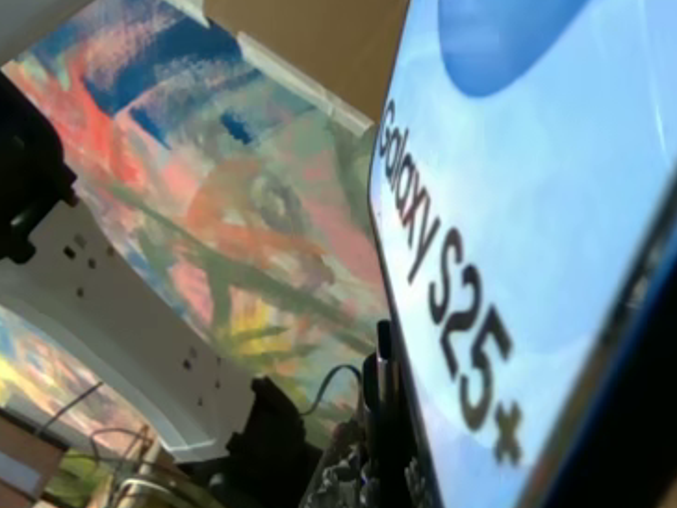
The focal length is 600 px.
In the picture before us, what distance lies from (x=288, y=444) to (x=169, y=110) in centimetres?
68.1

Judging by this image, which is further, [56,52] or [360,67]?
[56,52]

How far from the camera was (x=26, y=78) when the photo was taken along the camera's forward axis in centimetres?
99.3

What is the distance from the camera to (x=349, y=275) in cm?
113.5

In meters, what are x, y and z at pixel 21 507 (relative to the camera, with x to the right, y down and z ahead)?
(-1.022, 0.819, 2.012)

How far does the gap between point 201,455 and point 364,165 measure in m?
0.62

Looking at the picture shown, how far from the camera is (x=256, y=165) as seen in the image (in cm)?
101.0

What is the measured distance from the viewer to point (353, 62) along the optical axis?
2.686ft

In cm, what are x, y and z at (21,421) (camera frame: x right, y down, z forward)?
(-84.9, 45.1, 167.0)

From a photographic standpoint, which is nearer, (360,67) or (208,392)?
(208,392)

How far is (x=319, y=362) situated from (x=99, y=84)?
72.6 centimetres

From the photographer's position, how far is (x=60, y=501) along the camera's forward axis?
6.539ft

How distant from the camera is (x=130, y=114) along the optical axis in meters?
0.99

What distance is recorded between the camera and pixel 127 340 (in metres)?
0.36

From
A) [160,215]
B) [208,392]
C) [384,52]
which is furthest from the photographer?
[160,215]

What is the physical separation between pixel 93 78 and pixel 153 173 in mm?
184

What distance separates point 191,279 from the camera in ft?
4.11

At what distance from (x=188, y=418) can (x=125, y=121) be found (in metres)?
0.74

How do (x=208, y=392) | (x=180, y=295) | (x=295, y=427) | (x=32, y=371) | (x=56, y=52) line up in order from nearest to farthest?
1. (x=208, y=392)
2. (x=295, y=427)
3. (x=56, y=52)
4. (x=180, y=295)
5. (x=32, y=371)

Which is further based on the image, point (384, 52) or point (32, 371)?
point (32, 371)

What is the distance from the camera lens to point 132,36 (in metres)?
0.90

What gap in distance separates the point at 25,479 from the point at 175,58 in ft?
4.89

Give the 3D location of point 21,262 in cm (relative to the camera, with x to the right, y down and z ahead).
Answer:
(-16.5, 0.4, 32.3)
